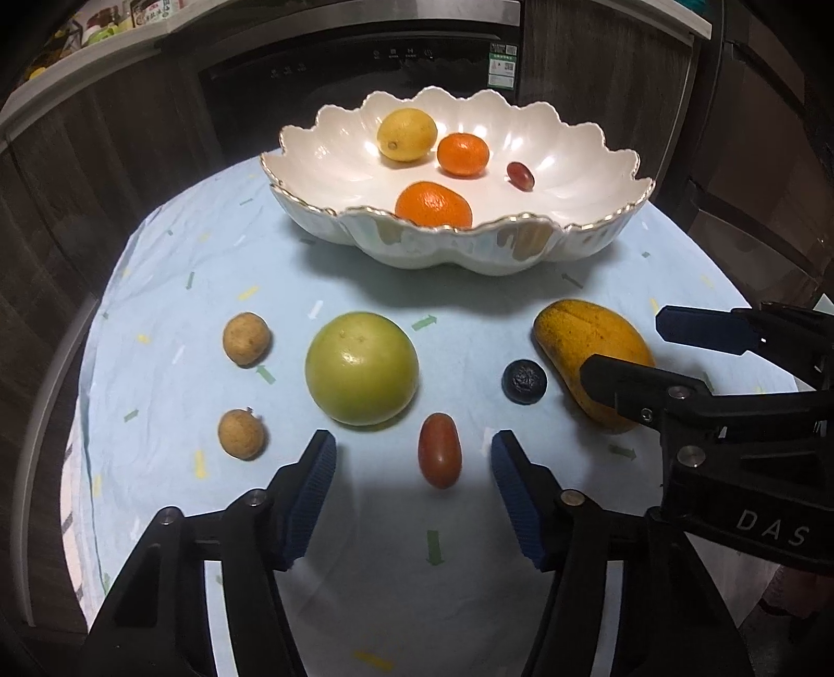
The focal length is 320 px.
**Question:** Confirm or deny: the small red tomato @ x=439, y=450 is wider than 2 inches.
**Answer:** nope

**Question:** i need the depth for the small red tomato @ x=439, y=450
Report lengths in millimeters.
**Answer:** Approximately 119 millimeters.

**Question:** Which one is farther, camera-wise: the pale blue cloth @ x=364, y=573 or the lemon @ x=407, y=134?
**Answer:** Farther: the lemon

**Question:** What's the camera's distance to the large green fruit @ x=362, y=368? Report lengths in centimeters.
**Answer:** The camera is 11.4 centimeters from the large green fruit @ x=362, y=368.

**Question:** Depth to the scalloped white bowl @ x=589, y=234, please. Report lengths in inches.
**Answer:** Depth: 5.0 inches.

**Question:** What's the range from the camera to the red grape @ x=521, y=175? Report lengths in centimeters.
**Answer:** The depth is 22.6 centimeters.

